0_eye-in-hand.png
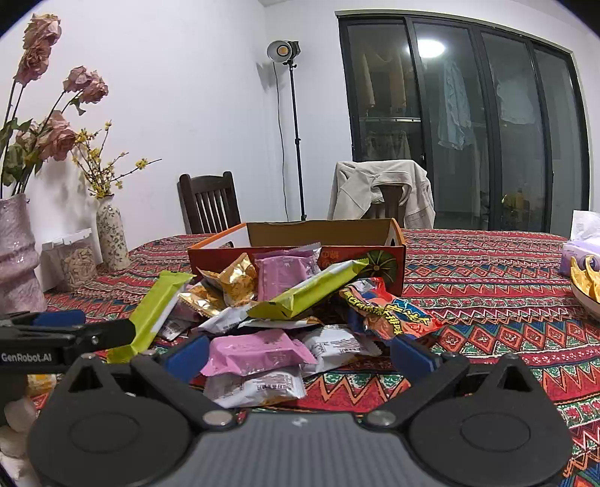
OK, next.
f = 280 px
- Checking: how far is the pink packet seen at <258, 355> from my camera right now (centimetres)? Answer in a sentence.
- It's 21.1 cm away.
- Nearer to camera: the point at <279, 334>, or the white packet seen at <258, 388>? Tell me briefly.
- Should be the white packet seen at <258, 388>.
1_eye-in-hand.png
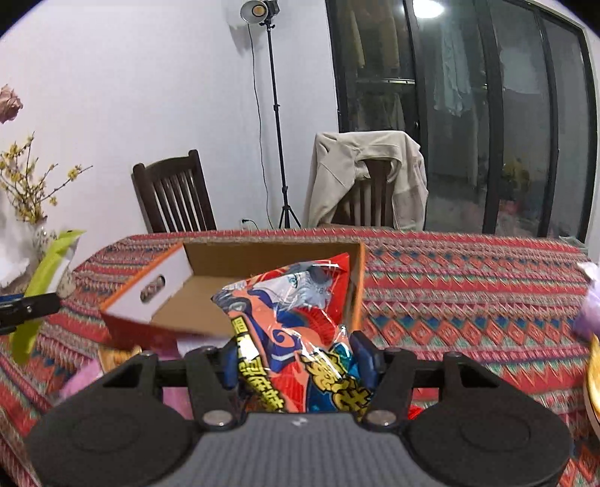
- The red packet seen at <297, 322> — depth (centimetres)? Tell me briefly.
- Maybe 13.2 cm.
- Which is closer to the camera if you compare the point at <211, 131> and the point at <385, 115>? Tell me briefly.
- Looks like the point at <211, 131>.
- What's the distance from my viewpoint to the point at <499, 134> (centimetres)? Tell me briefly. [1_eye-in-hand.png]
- About 141.8 cm.
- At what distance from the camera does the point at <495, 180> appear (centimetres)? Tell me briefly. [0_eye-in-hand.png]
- 169.9 cm or so.
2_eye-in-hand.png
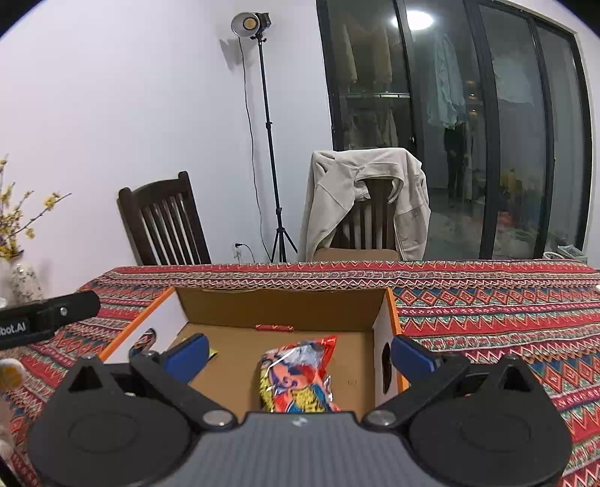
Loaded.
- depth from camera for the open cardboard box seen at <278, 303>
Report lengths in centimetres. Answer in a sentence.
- It's roughly 38.2 cm from the lens.
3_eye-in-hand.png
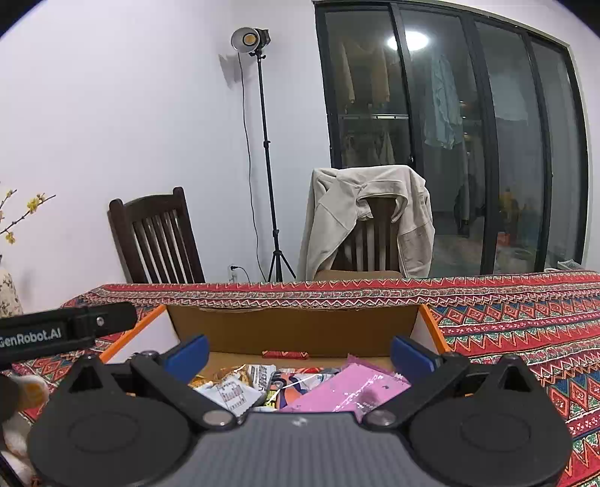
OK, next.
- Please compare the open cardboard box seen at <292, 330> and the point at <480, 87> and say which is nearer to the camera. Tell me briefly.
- The open cardboard box seen at <292, 330>.
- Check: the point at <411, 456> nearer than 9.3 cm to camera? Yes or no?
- Yes
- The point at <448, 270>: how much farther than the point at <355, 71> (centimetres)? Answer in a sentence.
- It's 43.8 cm farther away.
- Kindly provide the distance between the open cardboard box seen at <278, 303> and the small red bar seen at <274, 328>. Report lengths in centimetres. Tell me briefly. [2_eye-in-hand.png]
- Roughly 4.2 cm in a straight line.
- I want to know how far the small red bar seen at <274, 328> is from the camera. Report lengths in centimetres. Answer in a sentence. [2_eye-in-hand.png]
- The small red bar seen at <274, 328> sits about 39.8 cm away.
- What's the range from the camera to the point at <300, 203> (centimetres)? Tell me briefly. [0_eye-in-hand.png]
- Approximately 197.8 cm.
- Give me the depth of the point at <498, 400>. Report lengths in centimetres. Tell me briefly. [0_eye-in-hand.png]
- Roughly 5.2 cm.
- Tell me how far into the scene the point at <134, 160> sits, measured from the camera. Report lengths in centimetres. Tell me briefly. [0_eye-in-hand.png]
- About 75.2 cm.
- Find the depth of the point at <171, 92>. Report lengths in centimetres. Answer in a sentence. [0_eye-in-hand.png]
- It's about 86.2 cm away.
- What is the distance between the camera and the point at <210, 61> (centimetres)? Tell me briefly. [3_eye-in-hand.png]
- Around 119.1 cm.
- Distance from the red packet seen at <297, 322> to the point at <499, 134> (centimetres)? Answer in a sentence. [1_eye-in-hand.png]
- The distance is about 213.9 cm.
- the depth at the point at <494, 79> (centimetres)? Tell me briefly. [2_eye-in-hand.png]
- 123.1 cm from the camera.
